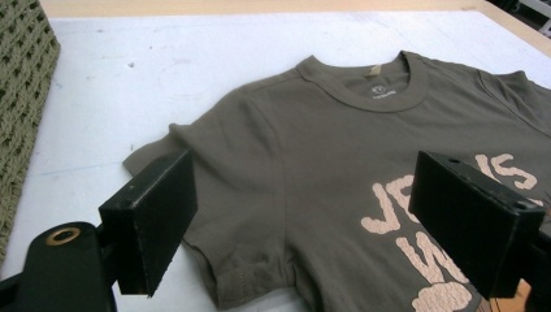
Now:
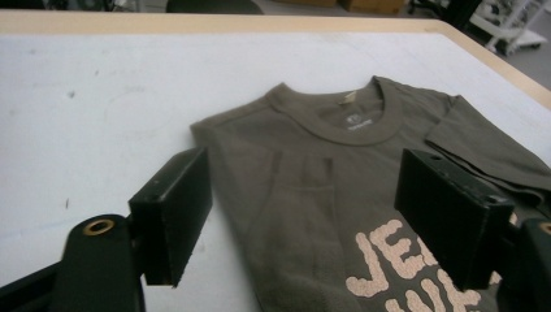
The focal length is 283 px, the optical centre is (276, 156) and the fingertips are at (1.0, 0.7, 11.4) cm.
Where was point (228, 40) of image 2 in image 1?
[263, 20]
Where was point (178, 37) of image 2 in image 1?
[218, 17]
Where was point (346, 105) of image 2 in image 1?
[371, 77]
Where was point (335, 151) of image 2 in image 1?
[359, 116]
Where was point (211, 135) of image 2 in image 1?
[247, 99]
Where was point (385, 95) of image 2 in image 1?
[411, 69]
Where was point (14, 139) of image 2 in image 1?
[91, 99]
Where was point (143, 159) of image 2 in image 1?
[190, 116]
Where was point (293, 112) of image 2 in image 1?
[320, 82]
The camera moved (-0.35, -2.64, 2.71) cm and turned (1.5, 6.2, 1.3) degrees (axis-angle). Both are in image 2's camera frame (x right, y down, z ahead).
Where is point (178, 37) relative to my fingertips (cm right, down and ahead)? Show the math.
Match in image 1: (218, 17)
Lens distortion: small
Corrected for the turn = (218, 17) rotated by (-1.5, -6.2, -1.3) degrees = (183, 24)
Disparity in y = 24 - 37 = -13 px
Pixels from centre = 24 - 156 = -132 px
Depth = (focal length * move down - pixels from centre * move ahead) / disparity = (283 * (-2.64) - (-132) * 2.71) / (-13) = (-747.12 - (-357.72)) / (-13) = -389.4 / (-13) = 30.0 cm
Right of the camera = (x - centre x) * depth / focal length = (178 - 276) * 30.0 / 283 = -10.4 cm
Down from the camera = (y - centre y) * depth / focal length = (37 - 156) * 30.0 / 283 = -12.6 cm
Offset = (right, down, depth) - fingertips = (-10.4, -12.6, 30.0) - (1.0, 0.7, 11.4) = (-11.4, -13.3, 18.6) cm
Between the fingers? no
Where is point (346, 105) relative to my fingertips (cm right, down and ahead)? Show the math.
Match in image 1: (371, 77)
Lens distortion: small
Corrected for the turn = (371, 77) rotated by (-1.5, -6.2, -1.3) degrees = (336, 85)
Disparity in y = 85 - 105 = -20 px
Pixels from centre = 85 - 156 = -71 px
Depth = (focal length * move down - pixels from centre * move ahead) / disparity = (283 * (-2.64) - (-71) * 2.71) / (-20) = (-747.12 - (-192.41)) / (-20) = -554.71 / (-20) = 27.7 cm
Right of the camera = (x - centre x) * depth / focal length = (346 - 276) * 27.7 / 283 = 6.9 cm
Down from the camera = (y - centre y) * depth / focal length = (105 - 156) * 27.7 / 283 = -5.0 cm
Offset = (right, down, depth) - fingertips = (6.9, -5.0, 27.7) - (1.0, 0.7, 11.4) = (5.9, -5.7, 16.3) cm
Between the fingers? no
